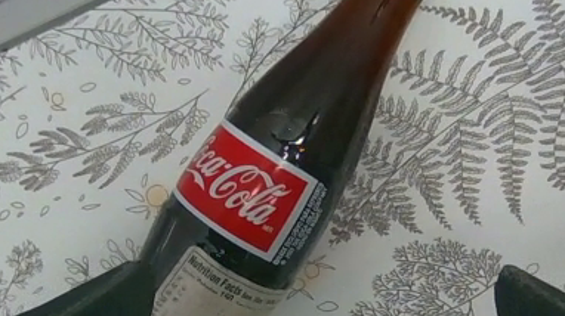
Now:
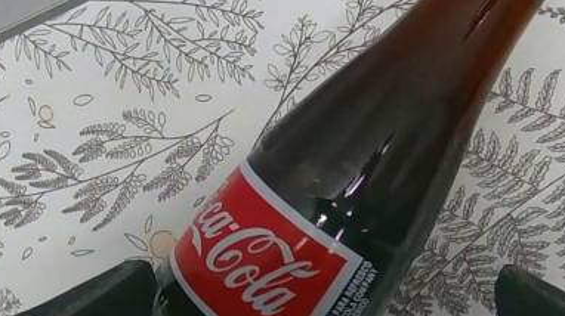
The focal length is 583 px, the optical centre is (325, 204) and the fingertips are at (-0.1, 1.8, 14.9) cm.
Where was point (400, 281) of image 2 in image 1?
[339, 208]
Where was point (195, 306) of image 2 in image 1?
[204, 224]
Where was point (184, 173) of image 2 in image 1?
[171, 139]
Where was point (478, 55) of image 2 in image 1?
[380, 42]
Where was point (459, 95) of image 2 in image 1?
[370, 70]
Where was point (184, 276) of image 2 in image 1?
[192, 205]
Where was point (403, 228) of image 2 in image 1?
[339, 159]
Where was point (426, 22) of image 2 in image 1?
[346, 19]
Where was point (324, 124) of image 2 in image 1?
[282, 90]
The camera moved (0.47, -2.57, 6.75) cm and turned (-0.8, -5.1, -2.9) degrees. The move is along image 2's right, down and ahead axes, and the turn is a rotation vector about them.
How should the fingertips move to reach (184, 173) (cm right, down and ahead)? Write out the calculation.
Match in image 1: (171, 139)
Lens distortion: small
With the camera's turn undone = (171, 139) rotated by (0.8, 5.1, 2.9) degrees = (229, 126)
Parallax in y = 126 − 173 = -47 px
Pixels from centre = 126 − 204 = -78 px
Depth = (focal length × move down − pixels from centre × move ahead) / parallax = (583 × (-2.57) − (-78) × 6.75) / (-47) = (-1498.31 − (-526.5)) / (-47) = -971.81 / (-47) = 20.7 cm
Right of the camera = (x − centre x) × depth / focal length = (184 − 325) × 20.7 / 583 = -5.0 cm
Down from the camera = (y − centre y) × depth / focal length = (173 − 204) × 20.7 / 583 = -1.1 cm
Offset = (right, down, depth) − fingertips = (-5.0, -1.1, 20.7) − (-0.1, 1.8, 14.9) = (-4.9, -2.9, 5.8) cm
Between the fingers? no
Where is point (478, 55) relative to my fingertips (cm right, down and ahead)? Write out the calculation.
Match in image 1: (380, 42)
Lens distortion: small
With the camera's turn undone = (380, 42) rotated by (0.8, 5.1, 2.9) degrees = (442, 35)
Parallax in x = 442 − 478 = -36 px
Pixels from centre = 442 − 325 = 117 px
Depth = (focal length × move right − pixels from centre × move ahead) / parallax = (583 × 0.47 − 117 × 6.75) / (-36) = (274.01 − 789.75) / (-36) = -515.74 / (-36) = 14.3 cm
Right of the camera = (x − centre x) × depth / focal length = (478 − 325) × 14.3 / 583 = 3.8 cm
Down from the camera = (y − centre y) × depth / focal length = (55 − 204) × 14.3 / 583 = -3.7 cm
Offset = (right, down, depth) − fingertips = (3.8, -3.7, 14.3) − (-0.1, 1.8, 14.9) = (3.9, -5.5, -0.6) cm
Between the fingers? no
